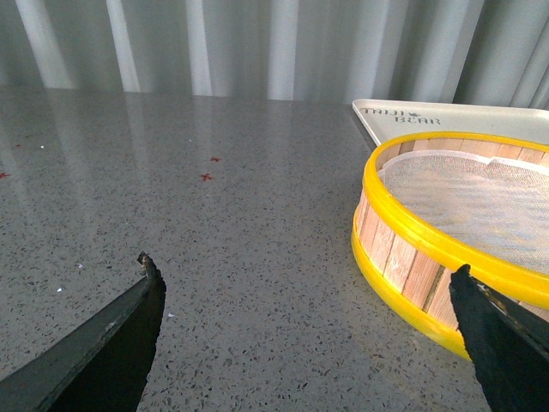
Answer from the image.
Prompt: Work out how far pixel x=52, y=69 is from pixel x=70, y=57. Give it in m. Tell me briefly.
Response: A string stretched from pixel x=52, y=69 to pixel x=70, y=57 would measure 0.044 metres.

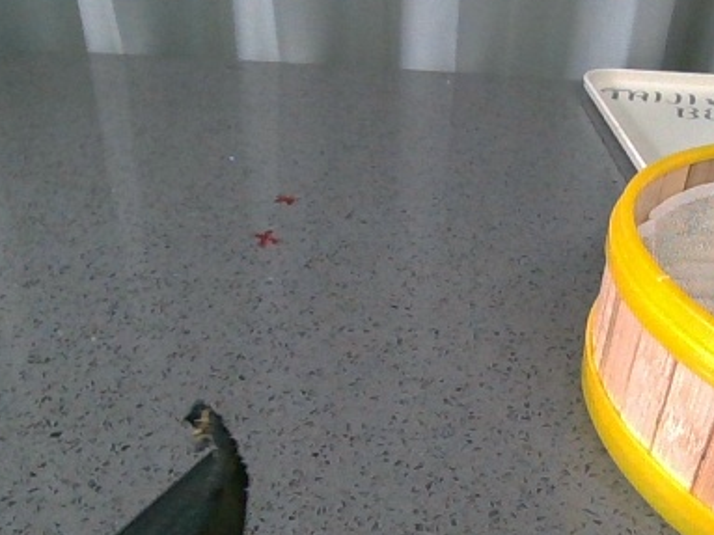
Prompt: Work out how far pixel x=463, y=381 is from pixel x=494, y=314. Give it in m. Tell me briefly.
Response: A string stretched from pixel x=463, y=381 to pixel x=494, y=314 would measure 0.052 metres.

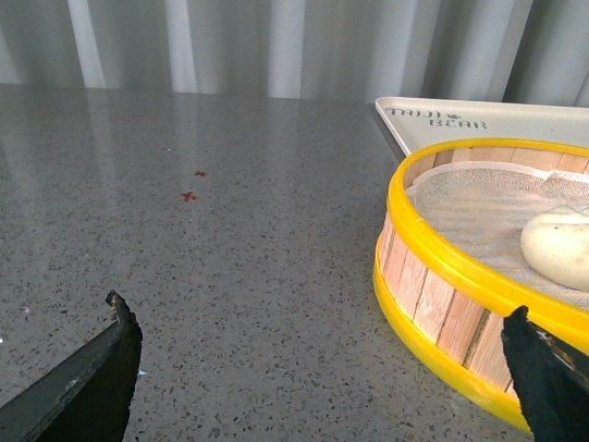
Prompt: Work out how far pixel x=388, y=373 is from pixel x=464, y=111. Give it in m. Tell me briefly.
Response: A string stretched from pixel x=388, y=373 to pixel x=464, y=111 would measure 0.560 metres.

